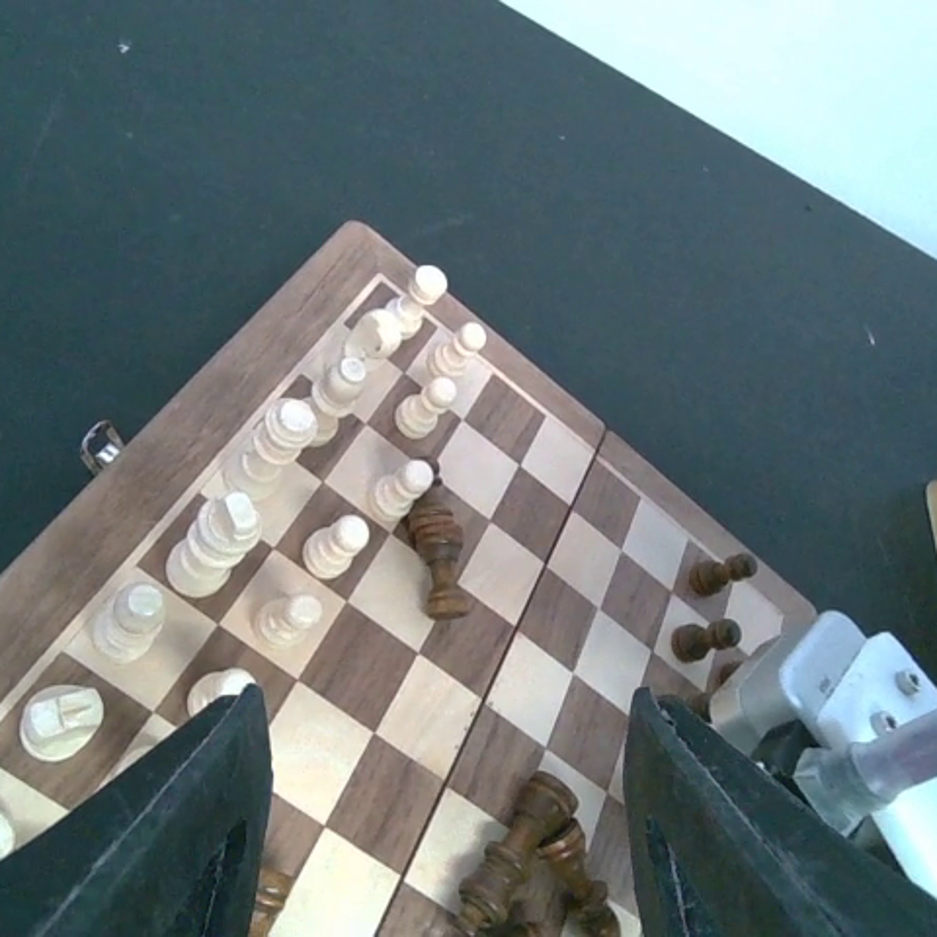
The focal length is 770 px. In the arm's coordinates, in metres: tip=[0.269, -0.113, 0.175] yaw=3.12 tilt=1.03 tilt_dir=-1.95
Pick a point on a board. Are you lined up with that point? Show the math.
Board: at (397, 707)
Where the gripper would land if lowered vertically: (171, 814)
Gap right in the image ≈ 0.060 m
Gap up in the image ≈ 0.032 m
Image right, in the arm's axes = (cos(yaw), sin(yaw)) = (cos(3.12), sin(3.12)) = (-1.000, 0.022)
Image up, in the arm's axes = (-sin(yaw), cos(yaw)) = (-0.022, -1.000)
Move = gap right * image right + gap up * image up = 0.060 * (-1.000, 0.022) + 0.032 * (-0.022, -1.000) = (-0.061, -0.031) m
Target = tip + move = (0.269, -0.113) + (-0.061, -0.031) = (0.208, -0.144) m
Distance to move = sqrt((-0.061)^2 + (-0.031)^2) = 0.068 m
Lined up (within 0.02 m)? 0.068 >= 0.02, so no
